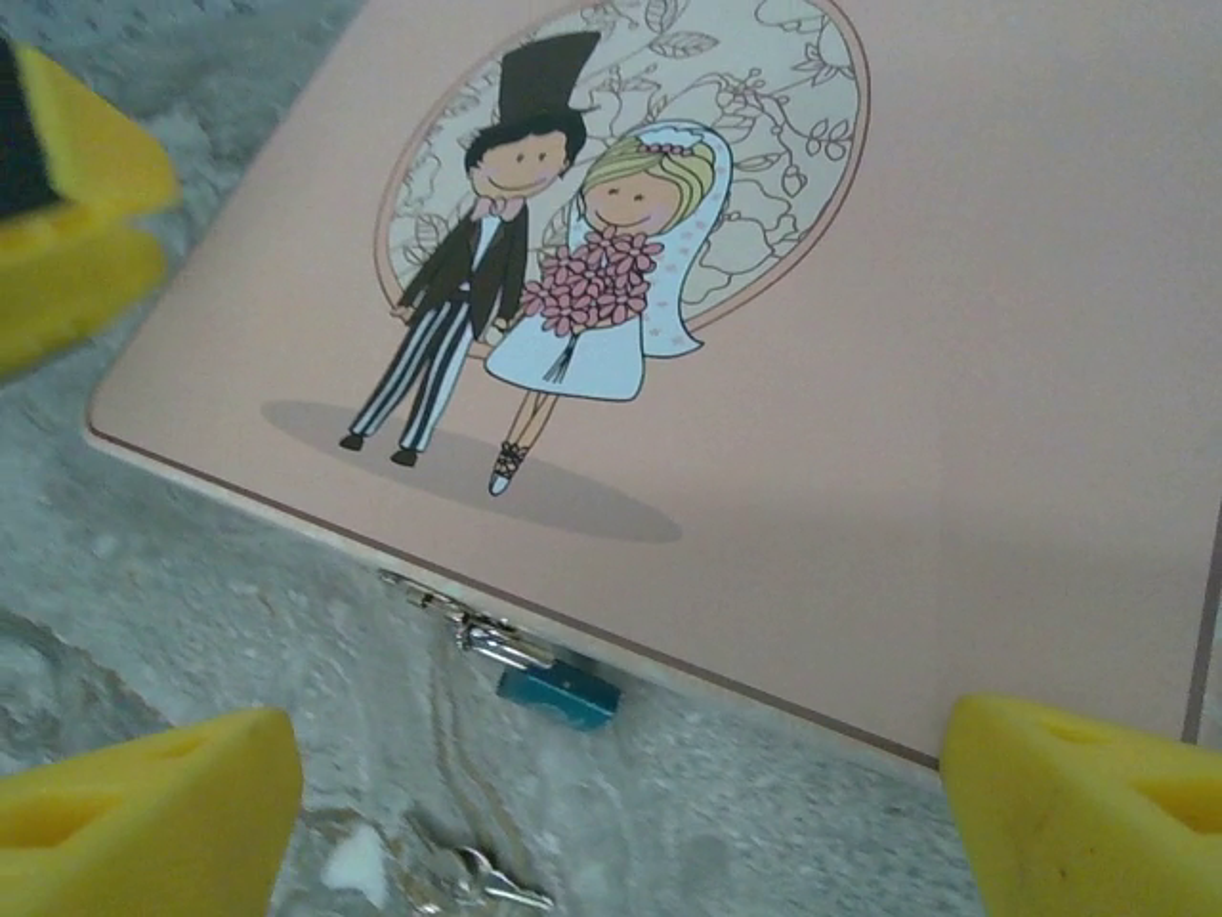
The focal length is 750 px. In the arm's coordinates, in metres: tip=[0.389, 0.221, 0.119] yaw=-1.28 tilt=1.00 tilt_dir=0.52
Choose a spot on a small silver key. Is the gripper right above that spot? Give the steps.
Small silver key: at (480, 885)
Spot straight below the gripper: (767, 805)
Offset right in the picture ≈ -0.076 m
Offset up in the picture ≈ -0.016 m
Picture right, in the arm's axes = (cos(yaw), sin(yaw)) = (cos(-1.28), sin(-1.28)) = (0.287, -0.958)
Picture up, in the arm's axes = (-sin(yaw), cos(yaw)) = (0.958, 0.287)
Move = offset right × picture right + offset up × picture up = -0.076 × (0.287, -0.958) + (-0.016) × (0.958, 0.287) = (-0.037, 0.068) m
Target = tip + move = (0.389, 0.221) + (-0.037, 0.068) = (0.352, 0.289) m
Distance to move = √((-0.037)² + 0.068²) = 0.077 m
Lined up (within 0.02 m)? 0.077 ≥ 0.02, so no
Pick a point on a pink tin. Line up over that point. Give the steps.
Pink tin: at (917, 440)
Spot straight below the gripper: (767, 805)
Offset right in the picture ≈ 0.044 m
Offset up in the picture ≈ 0.047 m
Picture right, in the arm's axes = (cos(yaw), sin(yaw)) = (cos(-1.28), sin(-1.28)) = (0.287, -0.958)
Picture up, in the arm's axes = (-sin(yaw), cos(yaw)) = (0.958, 0.287)
Move = offset right × picture right + offset up × picture up = 0.044 × (0.287, -0.958) + 0.047 × (0.958, 0.287) = (0.058, -0.029) m
Target = tip + move = (0.389, 0.221) + (0.058, -0.029) = (0.447, 0.192) m
Distance to move = √(0.058² + (-0.029)²) = 0.065 m
Lined up before moving (within 0.02 m)? 0.065 ≥ 0.02, so no
